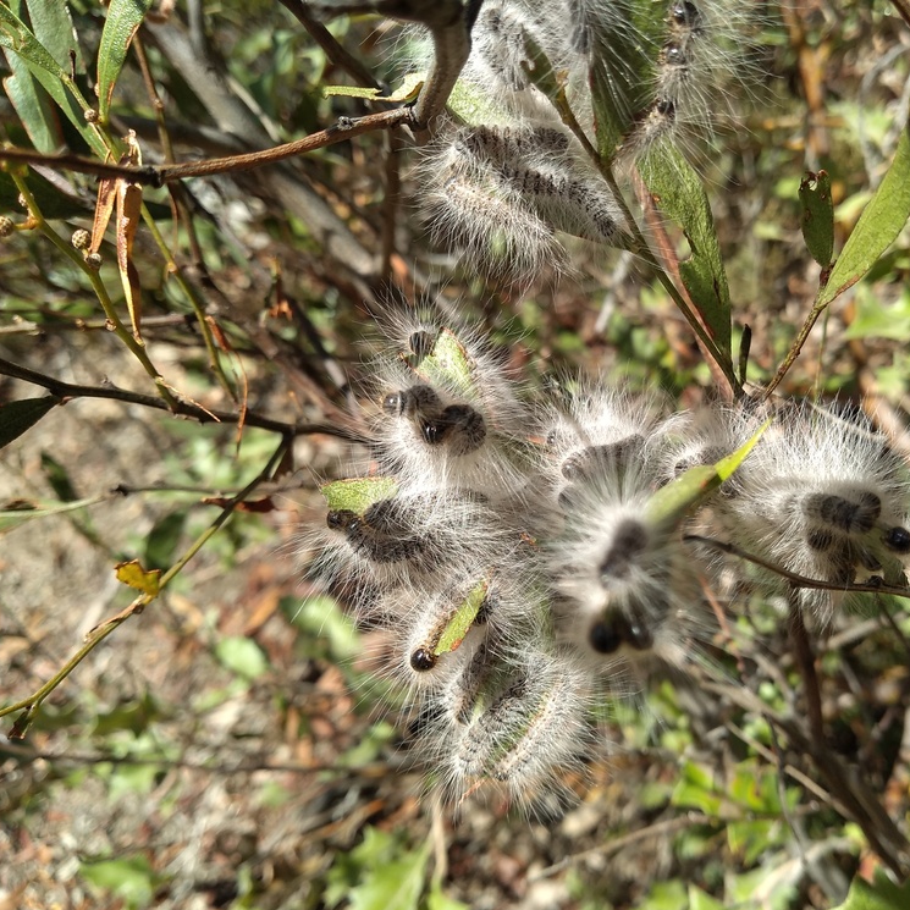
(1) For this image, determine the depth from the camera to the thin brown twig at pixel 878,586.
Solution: 14.5 cm.
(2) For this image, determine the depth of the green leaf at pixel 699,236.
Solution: 15.3 cm.
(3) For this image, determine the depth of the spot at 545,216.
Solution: 16.3 cm.
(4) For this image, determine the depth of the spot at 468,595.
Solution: 15.2 cm.
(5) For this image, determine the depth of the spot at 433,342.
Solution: 17.0 cm.
